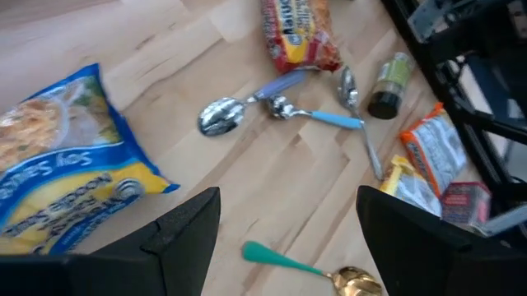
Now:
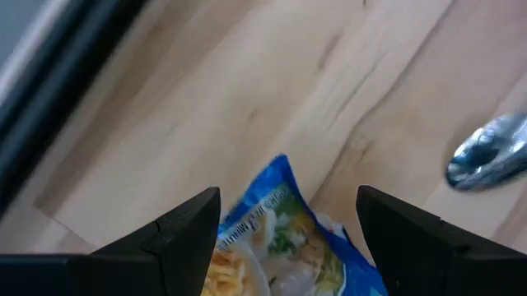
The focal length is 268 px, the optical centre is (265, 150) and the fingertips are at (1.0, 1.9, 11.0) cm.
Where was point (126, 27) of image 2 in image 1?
out of view
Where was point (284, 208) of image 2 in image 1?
[90, 87]
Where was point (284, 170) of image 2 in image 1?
[94, 71]
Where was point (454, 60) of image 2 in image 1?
[212, 69]
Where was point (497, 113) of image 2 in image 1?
[231, 96]
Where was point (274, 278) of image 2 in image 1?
[74, 117]
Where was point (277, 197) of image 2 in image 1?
[87, 80]
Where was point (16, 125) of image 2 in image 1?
out of view
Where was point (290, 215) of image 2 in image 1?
[94, 91]
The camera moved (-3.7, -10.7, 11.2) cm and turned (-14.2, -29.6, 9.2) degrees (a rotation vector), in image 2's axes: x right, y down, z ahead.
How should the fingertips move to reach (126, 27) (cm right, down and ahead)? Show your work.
Same point in image 1: out of view, so can't triangulate
Depth by eye: about 13.6 cm
Right of the camera: about -7.2 cm
Down from the camera: about -6.4 cm
From the fingertips = (right, down, depth) - fingertips = (-7.2, -6.4, 13.6) - (1.0, 1.9, 11.0) = (-8.2, -8.3, 2.6) cm
Would closing now pinch that exact spot? no
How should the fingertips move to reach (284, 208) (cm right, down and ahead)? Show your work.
Same point in image 1: (90, 87)
Lens distortion: small
Without the rotation = (90, 87) rotated by (14.2, 29.6, -9.2) degrees = (231, 45)
Parallax in y = 45 - 208 = -163 px
Pixels from centre = 45 - 150 = -105 px
Depth = (focal length * move down - pixels from centre * move ahead) / parallax = (268 * (-10.7) - (-105) * 11.2) / (-163) = (-2867.6 - (-1176)) / (-163) = -1691.6 / (-163) = 10.4 cm
Right of the camera = (x - centre x) * depth / focal length = (284 - 265) * 10.4 / 268 = 0.7 cm
Down from the camera = (y - centre y) * depth / focal length = (208 - 150) * 10.4 / 268 = 2.3 cm
From the fingertips = (right, down, depth) - fingertips = (0.7, 2.3, 10.4) - (1.0, 1.9, 11.0) = (-0.3, 0.4, -0.6) cm
Would closing now pinch that exact spot? yes
